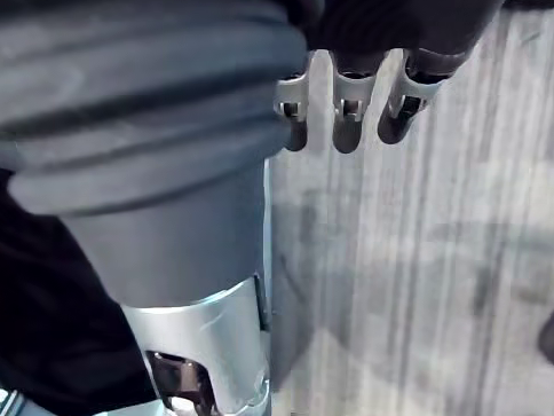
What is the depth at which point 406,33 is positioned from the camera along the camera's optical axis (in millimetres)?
75

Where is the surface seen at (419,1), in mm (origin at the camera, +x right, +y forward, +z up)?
(26, 64, 37)

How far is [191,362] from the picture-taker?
0.178 ft

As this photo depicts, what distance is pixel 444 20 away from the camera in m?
0.070

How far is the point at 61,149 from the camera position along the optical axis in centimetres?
4.1

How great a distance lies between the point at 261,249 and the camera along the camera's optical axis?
0.061 m

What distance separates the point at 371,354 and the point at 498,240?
212 mm

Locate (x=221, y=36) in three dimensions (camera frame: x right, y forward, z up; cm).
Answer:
(-0.6, 4.1, 1.9)

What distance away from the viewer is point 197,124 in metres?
0.043

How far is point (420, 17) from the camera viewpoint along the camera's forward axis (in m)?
0.069

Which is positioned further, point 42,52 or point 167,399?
point 167,399

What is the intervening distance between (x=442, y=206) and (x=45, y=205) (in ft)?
1.408

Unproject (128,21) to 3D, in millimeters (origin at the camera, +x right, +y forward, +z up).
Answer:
(-15, 37, 18)

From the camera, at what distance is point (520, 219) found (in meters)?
0.380

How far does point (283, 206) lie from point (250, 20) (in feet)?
1.438

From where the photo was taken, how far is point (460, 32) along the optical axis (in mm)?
74

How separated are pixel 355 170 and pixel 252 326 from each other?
407mm

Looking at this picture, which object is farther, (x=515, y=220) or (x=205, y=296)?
(x=515, y=220)

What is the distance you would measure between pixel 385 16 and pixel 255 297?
0.190ft

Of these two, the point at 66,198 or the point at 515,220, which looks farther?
the point at 515,220

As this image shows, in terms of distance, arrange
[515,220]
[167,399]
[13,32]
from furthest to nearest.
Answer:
[515,220] > [167,399] > [13,32]

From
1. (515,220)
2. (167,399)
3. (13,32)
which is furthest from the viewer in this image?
(515,220)
